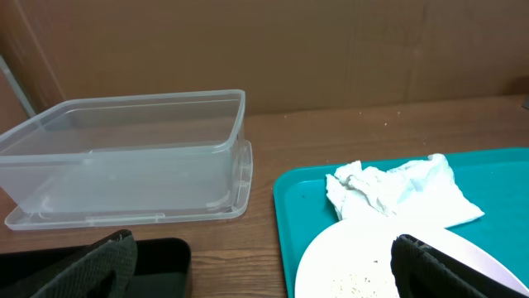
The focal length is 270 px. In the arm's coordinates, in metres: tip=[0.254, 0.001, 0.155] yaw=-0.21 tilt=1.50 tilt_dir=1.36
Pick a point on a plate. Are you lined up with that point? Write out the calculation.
Plate: at (363, 265)
Spot straight below the gripper: below the picture
Gap right in the picture ≈ 0.084 m
Gap up in the picture ≈ 0.099 m
Picture right, in the arm's axes = (cos(yaw), sin(yaw)) = (cos(-0.21), sin(-0.21)) = (0.978, -0.208)
Picture up, in the arm's axes = (-sin(yaw), cos(yaw)) = (0.208, 0.978)
Move = gap right × picture right + gap up × picture up = 0.084 × (0.978, -0.208) + 0.099 × (0.208, 0.978) = (0.103, 0.079) m
Goal = tip + move = (0.254, 0.001) + (0.103, 0.079) = (0.357, 0.080) m
Length of the move = √(0.103² + 0.079²) = 0.130 m
Lined up (within 0.02 m)? 0.130 ≥ 0.02, so no
